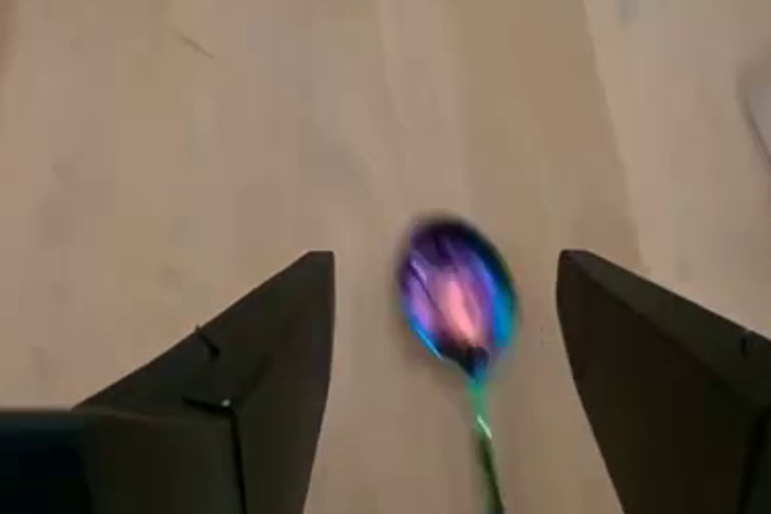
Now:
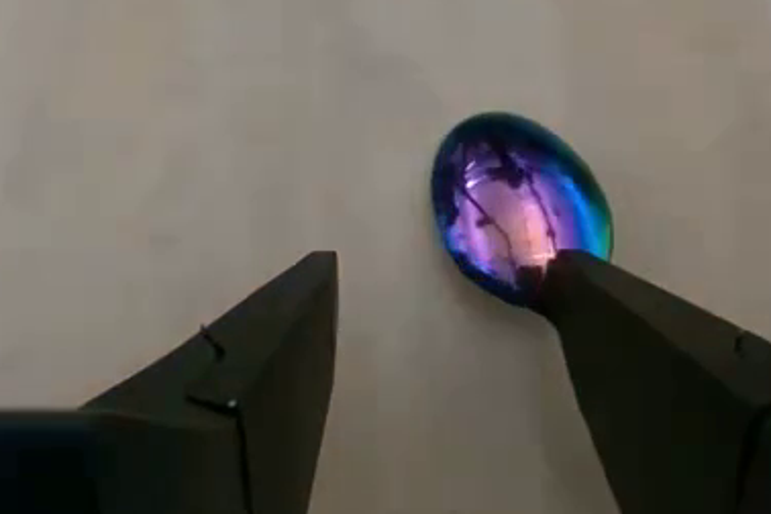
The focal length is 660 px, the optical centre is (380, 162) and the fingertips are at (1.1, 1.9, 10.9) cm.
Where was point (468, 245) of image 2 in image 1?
[417, 320]
